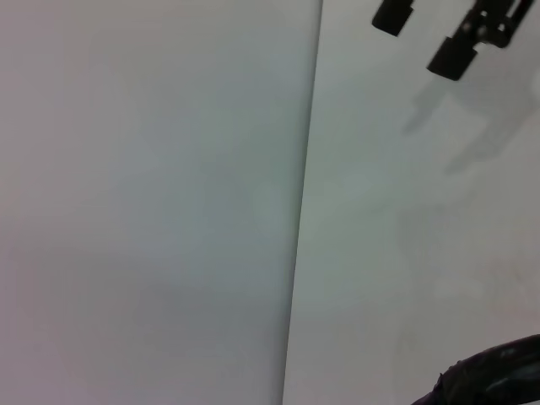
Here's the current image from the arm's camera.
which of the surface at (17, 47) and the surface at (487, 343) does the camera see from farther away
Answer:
the surface at (487, 343)
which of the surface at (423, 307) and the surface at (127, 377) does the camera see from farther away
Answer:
the surface at (423, 307)
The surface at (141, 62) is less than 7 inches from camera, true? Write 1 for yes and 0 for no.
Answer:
0
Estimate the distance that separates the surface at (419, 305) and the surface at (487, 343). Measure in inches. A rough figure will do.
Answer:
2 inches
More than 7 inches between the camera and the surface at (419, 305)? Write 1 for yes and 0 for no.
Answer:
1
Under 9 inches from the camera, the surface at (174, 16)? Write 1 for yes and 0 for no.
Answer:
0
